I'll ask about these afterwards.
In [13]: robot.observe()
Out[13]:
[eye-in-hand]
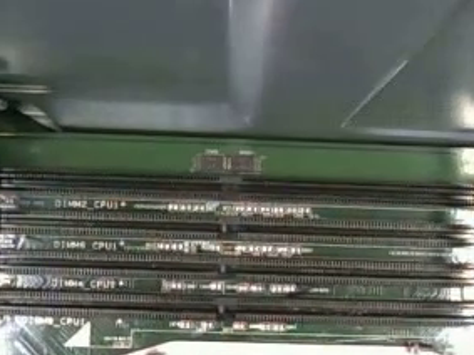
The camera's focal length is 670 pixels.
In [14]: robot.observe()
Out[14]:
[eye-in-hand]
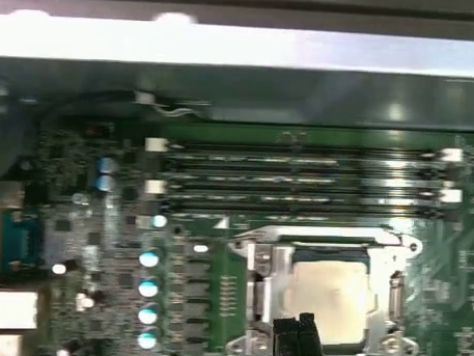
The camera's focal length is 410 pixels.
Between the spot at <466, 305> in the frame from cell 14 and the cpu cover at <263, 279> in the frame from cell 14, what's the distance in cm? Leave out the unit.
11.3

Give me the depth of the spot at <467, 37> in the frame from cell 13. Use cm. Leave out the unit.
9.5

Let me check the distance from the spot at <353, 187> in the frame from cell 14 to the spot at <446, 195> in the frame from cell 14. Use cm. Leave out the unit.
4.7

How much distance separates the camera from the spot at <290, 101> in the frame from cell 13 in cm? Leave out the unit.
14.1

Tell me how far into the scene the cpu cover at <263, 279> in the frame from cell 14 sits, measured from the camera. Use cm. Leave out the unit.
21.3

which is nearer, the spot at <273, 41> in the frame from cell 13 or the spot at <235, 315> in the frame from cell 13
spot at <273, 41> in the frame from cell 13

